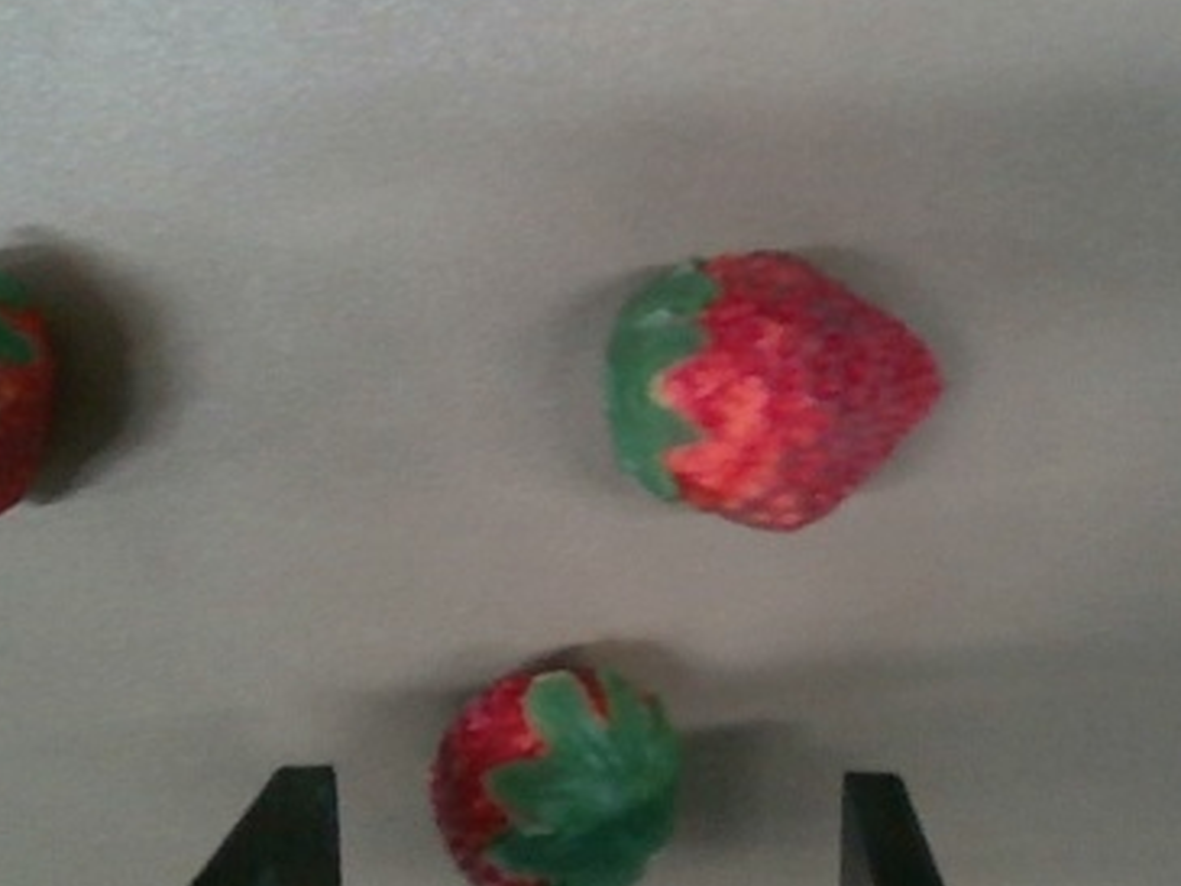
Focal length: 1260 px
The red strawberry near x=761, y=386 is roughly 34 mm across.
